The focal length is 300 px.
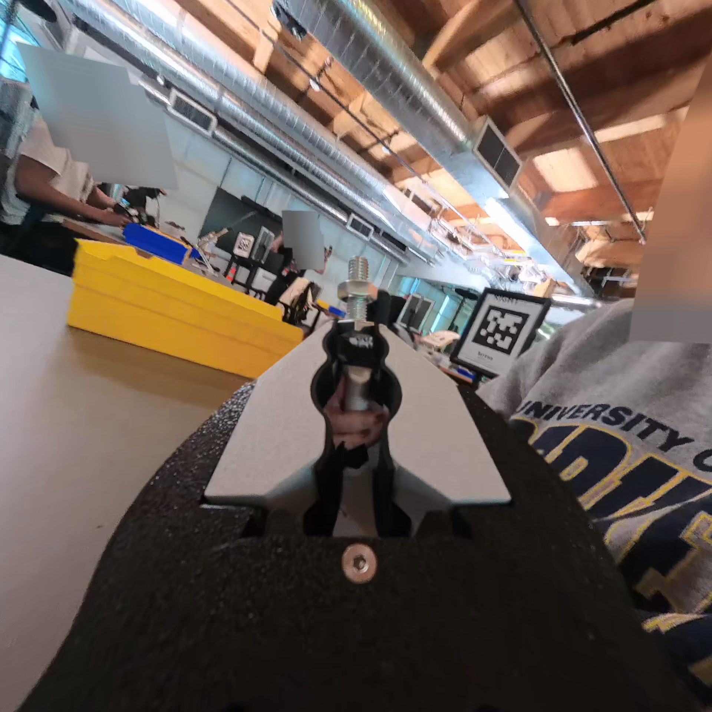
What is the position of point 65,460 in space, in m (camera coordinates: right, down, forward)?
(-0.179, 0.064, 0.184)

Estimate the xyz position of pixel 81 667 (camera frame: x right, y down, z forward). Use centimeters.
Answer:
(-3.9, 4.4, 4.2)

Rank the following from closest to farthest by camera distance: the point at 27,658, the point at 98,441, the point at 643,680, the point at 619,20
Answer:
the point at 643,680
the point at 27,658
the point at 98,441
the point at 619,20

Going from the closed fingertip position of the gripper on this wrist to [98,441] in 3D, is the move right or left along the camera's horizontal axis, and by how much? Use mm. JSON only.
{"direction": "left", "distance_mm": 182}

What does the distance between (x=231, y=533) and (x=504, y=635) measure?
0.047m

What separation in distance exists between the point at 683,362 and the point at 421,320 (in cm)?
236.7

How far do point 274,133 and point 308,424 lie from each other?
5.803 metres

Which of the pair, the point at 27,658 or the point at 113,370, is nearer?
the point at 27,658

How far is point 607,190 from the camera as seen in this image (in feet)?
11.572

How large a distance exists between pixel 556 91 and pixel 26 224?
409.6cm

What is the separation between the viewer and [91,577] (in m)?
0.133

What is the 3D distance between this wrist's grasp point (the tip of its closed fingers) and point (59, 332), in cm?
38.4

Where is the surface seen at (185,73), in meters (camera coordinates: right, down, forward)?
(-2.268, -3.755, 3.967)

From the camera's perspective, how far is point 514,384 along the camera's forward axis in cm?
38.9

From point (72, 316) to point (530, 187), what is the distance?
517.5 centimetres

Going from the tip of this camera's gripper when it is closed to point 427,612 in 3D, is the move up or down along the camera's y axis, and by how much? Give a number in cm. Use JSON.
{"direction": "down", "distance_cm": 5.3}

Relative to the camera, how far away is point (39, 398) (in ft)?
0.738

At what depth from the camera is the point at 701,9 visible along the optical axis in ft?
6.104

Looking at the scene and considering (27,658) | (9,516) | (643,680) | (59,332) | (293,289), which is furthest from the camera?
(293,289)

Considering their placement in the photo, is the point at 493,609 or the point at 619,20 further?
the point at 619,20

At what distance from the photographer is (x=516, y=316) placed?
1020 mm

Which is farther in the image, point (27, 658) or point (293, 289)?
point (293, 289)

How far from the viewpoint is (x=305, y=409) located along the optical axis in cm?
8.5

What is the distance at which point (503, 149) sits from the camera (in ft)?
9.387

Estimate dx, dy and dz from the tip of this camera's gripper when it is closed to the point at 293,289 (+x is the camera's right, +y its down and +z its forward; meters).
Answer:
(-0.785, -0.820, 3.598)

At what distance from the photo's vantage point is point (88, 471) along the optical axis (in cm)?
18.3
